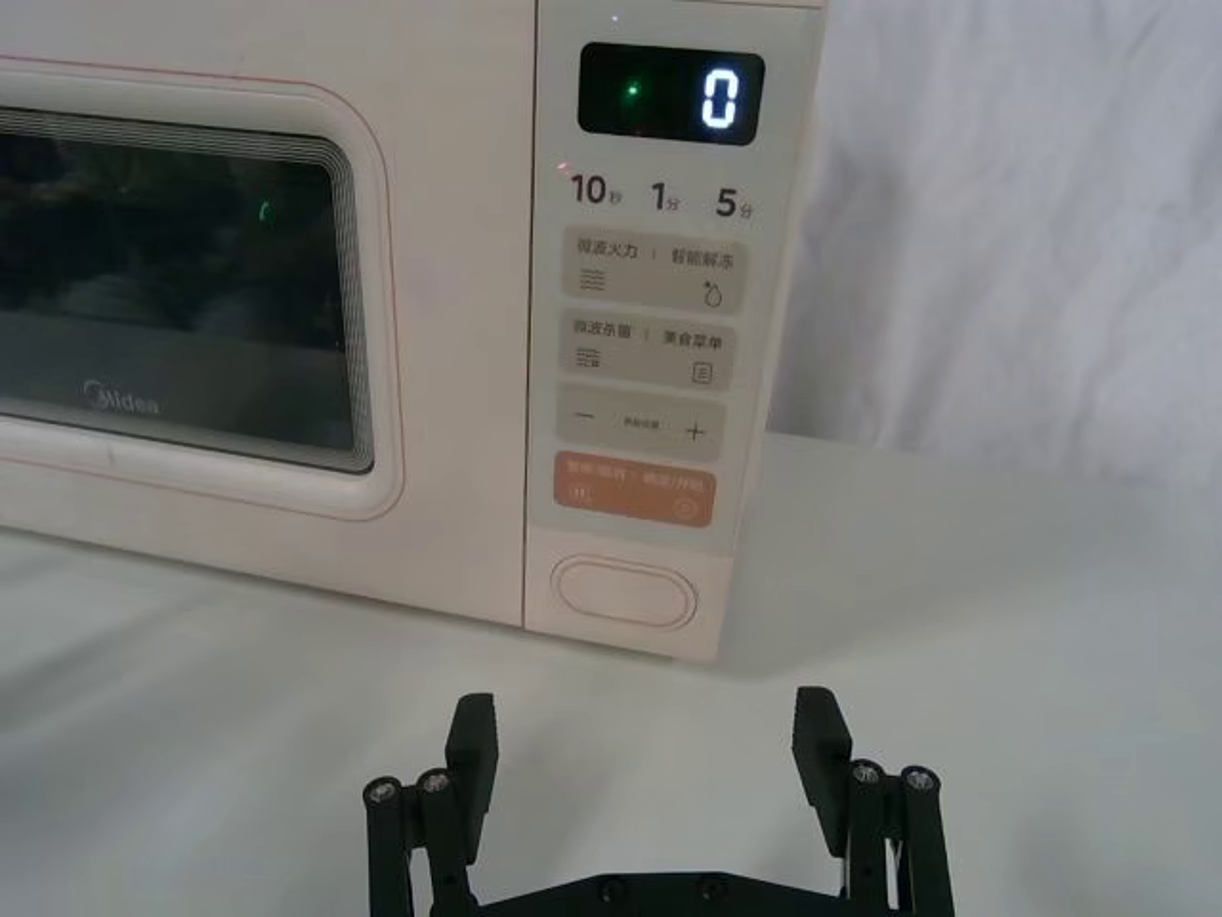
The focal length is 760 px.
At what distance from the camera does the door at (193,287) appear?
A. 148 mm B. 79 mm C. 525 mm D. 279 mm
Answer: D. 279 mm
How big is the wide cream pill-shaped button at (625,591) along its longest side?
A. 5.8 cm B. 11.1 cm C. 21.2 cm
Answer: A. 5.8 cm
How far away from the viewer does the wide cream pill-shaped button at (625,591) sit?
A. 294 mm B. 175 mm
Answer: A. 294 mm
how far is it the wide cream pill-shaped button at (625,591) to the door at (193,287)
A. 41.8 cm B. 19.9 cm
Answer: B. 19.9 cm
